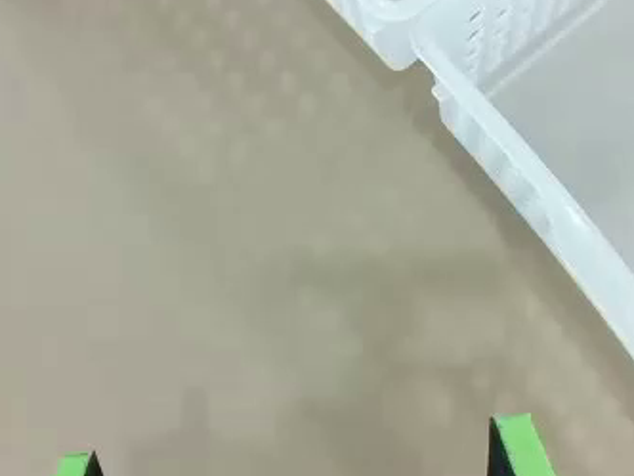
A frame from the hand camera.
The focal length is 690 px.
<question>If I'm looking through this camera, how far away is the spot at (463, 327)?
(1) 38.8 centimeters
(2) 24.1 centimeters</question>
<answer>(2) 24.1 centimeters</answer>
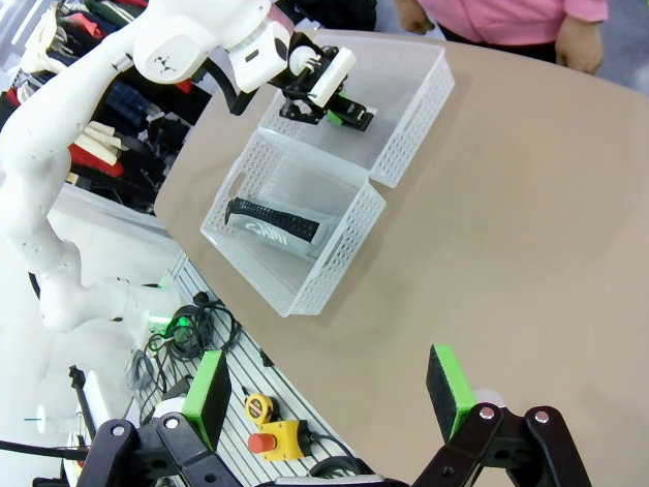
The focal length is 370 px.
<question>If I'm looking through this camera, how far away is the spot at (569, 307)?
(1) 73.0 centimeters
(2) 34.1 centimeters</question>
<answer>(2) 34.1 centimeters</answer>
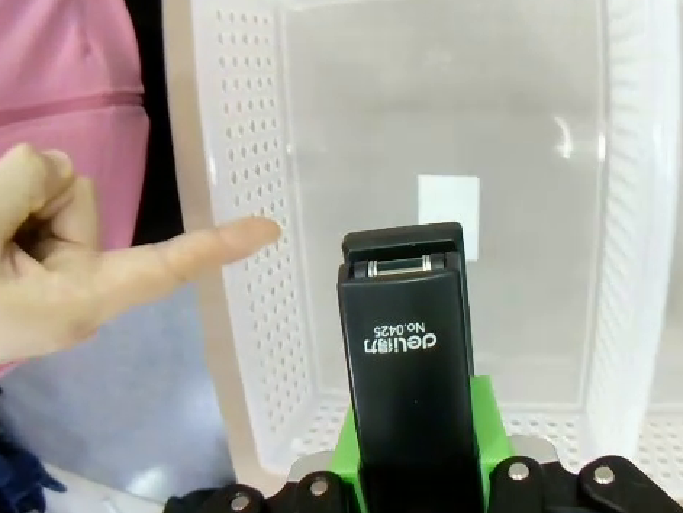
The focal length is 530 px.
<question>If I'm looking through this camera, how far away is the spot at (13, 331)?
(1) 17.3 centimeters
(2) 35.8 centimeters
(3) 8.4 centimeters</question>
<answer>(1) 17.3 centimeters</answer>
